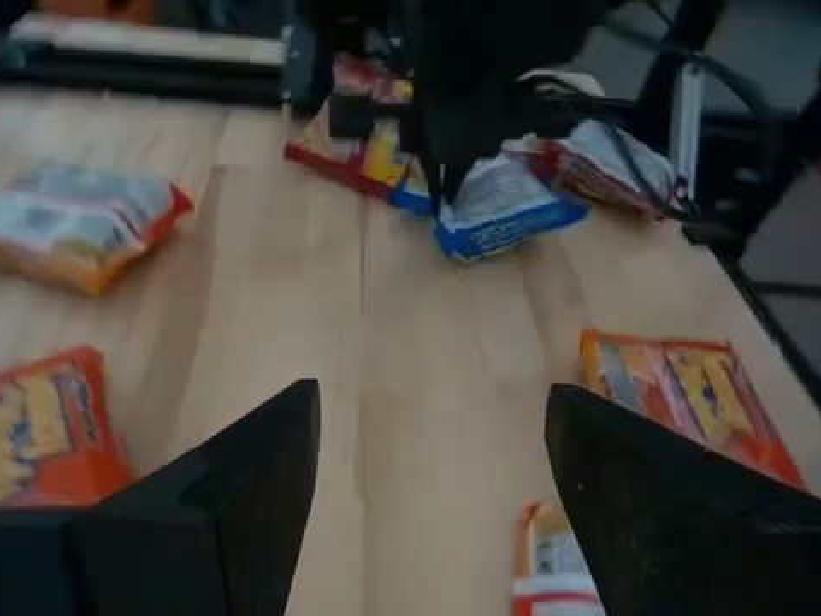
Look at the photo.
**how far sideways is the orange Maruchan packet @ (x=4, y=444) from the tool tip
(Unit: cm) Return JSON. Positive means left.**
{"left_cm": 20.1}

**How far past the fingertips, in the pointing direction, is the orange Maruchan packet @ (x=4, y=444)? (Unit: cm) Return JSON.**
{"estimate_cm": 13.4}

